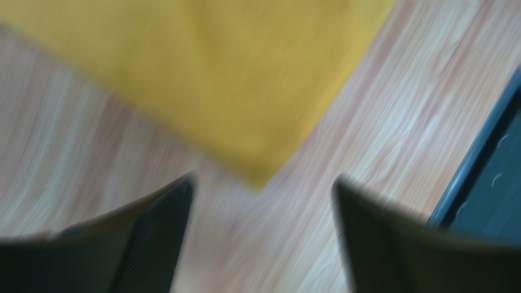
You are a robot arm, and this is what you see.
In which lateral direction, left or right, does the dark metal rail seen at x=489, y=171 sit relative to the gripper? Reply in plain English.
Right for the dark metal rail seen at x=489, y=171.

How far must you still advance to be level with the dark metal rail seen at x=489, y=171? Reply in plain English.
60 mm from the fingertips.

